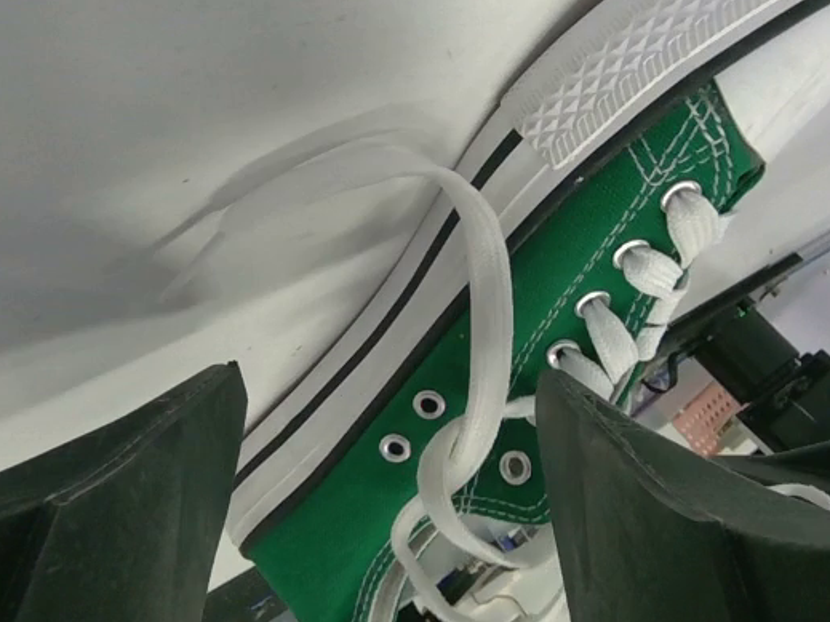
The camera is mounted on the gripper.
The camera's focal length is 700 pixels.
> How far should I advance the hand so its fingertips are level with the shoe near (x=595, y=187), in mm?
about 38mm
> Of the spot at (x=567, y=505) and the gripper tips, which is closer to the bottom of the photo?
the spot at (x=567, y=505)
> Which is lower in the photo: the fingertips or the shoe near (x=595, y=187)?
the fingertips
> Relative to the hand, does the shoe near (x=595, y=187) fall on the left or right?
right
